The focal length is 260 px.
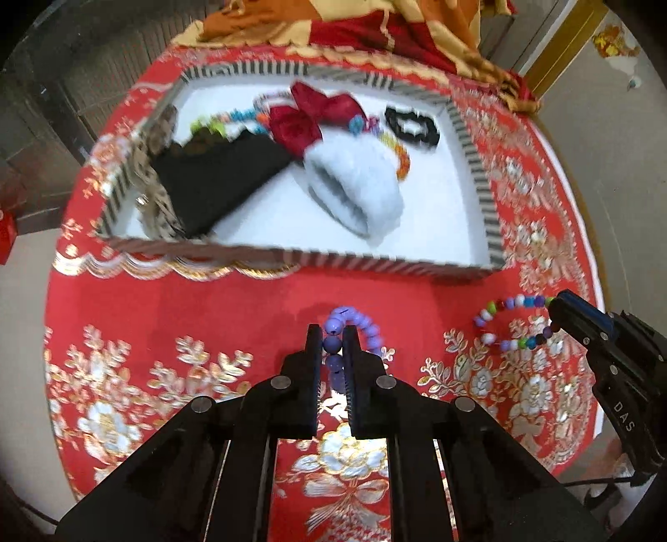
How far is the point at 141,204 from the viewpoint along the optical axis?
0.168 meters

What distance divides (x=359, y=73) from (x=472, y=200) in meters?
0.187

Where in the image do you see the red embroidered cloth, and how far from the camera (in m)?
(166,317), 0.161 m

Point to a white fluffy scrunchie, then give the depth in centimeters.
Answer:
[354, 192], 17.0 centimeters

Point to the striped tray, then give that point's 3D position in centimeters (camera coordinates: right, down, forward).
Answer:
(291, 254), at (-2.4, -1.1, 16.0)

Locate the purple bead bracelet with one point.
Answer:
(354, 321)

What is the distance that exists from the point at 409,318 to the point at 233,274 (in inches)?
5.36

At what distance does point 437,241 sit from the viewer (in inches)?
8.30

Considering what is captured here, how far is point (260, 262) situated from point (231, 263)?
0.023 metres

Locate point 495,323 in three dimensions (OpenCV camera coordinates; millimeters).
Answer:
(155, 47, 202)

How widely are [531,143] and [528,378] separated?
1.356ft

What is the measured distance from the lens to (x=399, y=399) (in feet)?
0.229

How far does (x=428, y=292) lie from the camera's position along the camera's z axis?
0.199 meters

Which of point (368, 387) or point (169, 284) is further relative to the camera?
point (169, 284)

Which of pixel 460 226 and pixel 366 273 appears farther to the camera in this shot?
pixel 460 226

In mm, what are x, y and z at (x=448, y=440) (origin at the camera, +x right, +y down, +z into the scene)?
(37, 52, 61)

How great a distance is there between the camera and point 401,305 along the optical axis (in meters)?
0.192

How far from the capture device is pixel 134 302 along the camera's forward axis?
15.8 cm

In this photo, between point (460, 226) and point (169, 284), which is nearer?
point (169, 284)

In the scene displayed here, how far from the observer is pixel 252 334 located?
16.9 cm

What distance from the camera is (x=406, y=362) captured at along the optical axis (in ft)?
0.590
